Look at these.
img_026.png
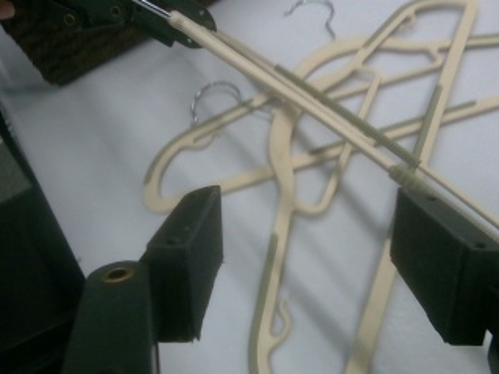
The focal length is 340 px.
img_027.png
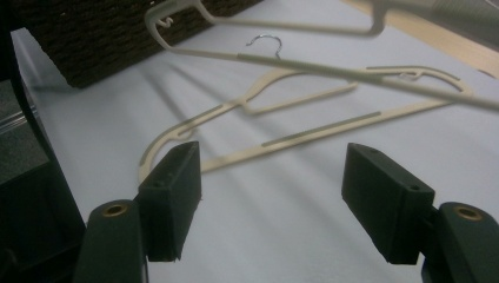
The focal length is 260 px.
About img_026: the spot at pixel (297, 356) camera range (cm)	20.5
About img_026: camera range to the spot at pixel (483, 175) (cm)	24.2
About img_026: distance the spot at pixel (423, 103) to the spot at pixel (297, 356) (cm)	22.8
